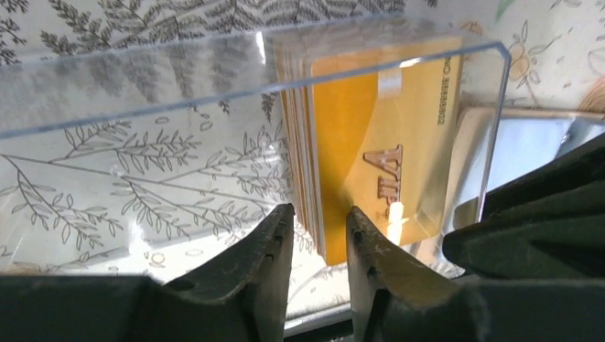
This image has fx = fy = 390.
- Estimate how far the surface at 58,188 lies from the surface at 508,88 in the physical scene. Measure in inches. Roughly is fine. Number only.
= 8
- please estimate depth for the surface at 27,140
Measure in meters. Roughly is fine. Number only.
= 0.15
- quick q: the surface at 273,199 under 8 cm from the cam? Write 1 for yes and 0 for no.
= 0
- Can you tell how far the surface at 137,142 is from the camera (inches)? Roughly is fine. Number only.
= 6
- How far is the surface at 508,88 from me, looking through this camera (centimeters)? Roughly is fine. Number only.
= 20
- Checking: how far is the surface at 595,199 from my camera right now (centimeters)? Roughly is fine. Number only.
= 10
